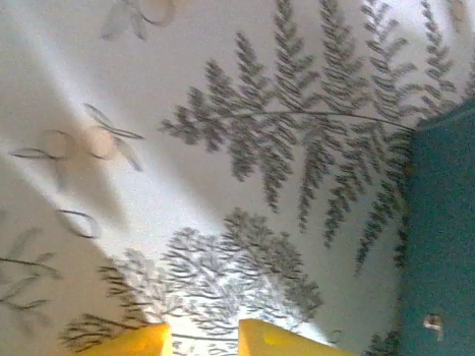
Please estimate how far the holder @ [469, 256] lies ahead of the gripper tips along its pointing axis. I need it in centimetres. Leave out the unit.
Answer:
1.6
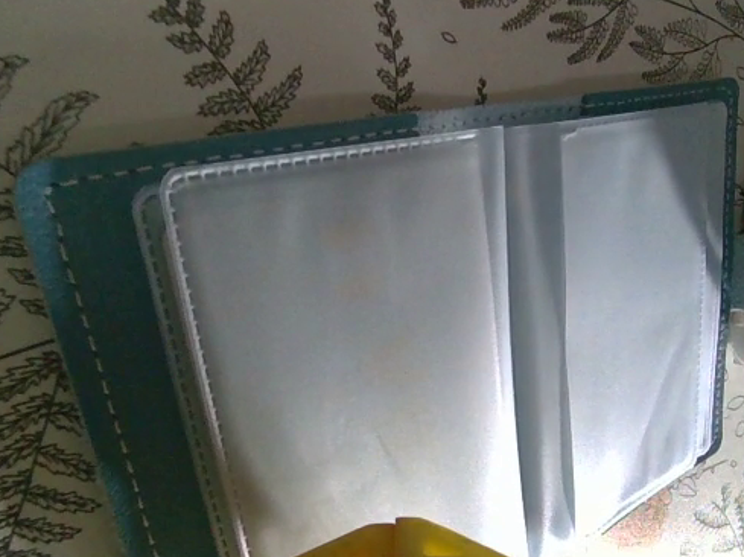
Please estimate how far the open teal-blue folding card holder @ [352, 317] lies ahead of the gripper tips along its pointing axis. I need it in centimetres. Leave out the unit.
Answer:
1.3
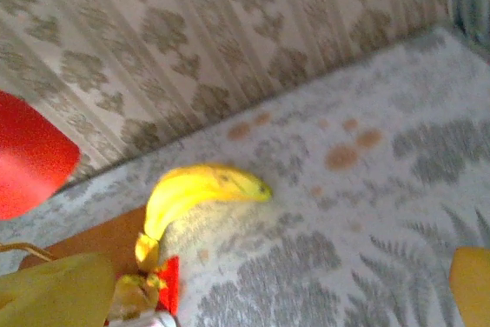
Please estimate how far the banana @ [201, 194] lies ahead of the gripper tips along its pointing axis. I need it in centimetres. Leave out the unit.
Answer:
27.1
